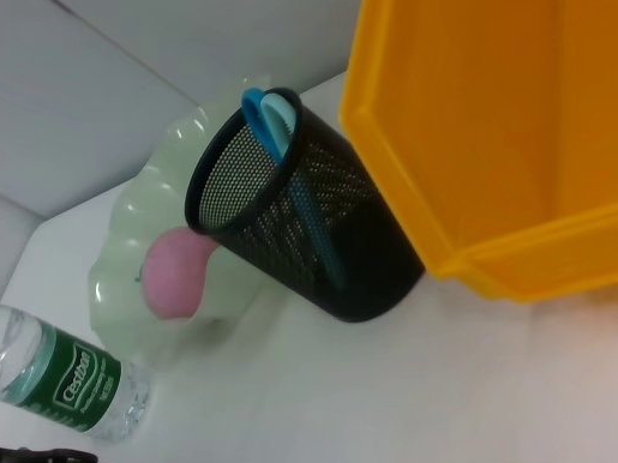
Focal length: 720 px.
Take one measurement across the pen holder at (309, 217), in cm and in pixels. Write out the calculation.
Real size ≈ 12.8 cm
Opposite edges: (212, 141), (422, 271)
Apparent size = √((422 - 212)² + (271 - 141)²) = 247 px
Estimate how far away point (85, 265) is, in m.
0.75
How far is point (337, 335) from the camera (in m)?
0.40
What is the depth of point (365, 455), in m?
0.34
